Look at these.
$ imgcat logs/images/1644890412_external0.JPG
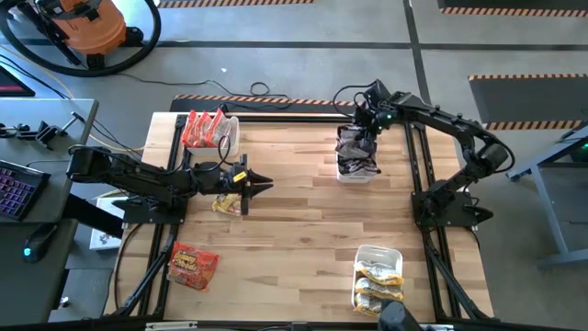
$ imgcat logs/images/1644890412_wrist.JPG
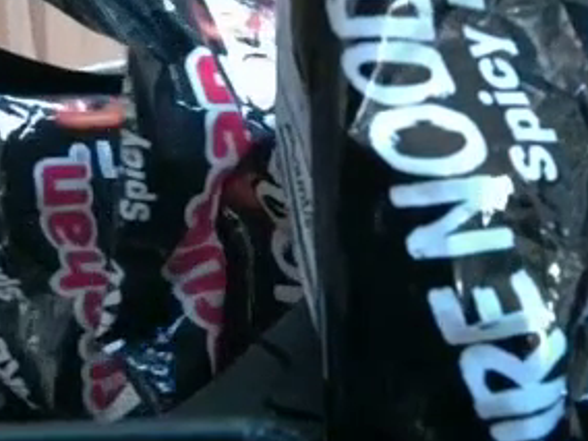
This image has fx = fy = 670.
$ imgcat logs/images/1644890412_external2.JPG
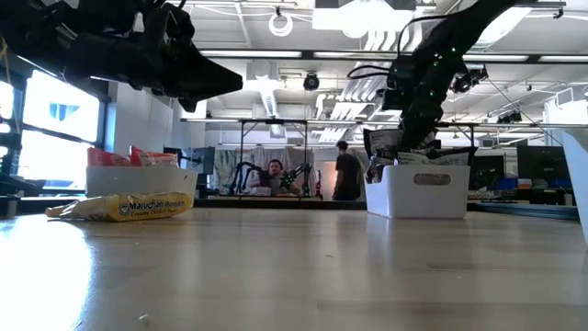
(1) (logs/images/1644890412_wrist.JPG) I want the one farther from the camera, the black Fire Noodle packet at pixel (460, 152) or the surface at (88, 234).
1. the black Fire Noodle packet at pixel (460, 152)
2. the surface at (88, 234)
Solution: 2
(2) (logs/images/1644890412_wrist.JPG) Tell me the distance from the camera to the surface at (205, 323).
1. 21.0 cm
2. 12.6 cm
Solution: 2
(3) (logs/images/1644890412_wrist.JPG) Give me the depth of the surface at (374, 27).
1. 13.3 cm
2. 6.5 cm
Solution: 2
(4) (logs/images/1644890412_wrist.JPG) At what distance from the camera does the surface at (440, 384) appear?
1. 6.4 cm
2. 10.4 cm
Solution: 1
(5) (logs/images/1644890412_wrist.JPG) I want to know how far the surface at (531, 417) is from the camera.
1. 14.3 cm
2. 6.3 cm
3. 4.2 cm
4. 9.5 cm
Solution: 2
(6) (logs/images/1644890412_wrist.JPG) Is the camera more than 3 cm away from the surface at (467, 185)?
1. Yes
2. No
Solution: 1
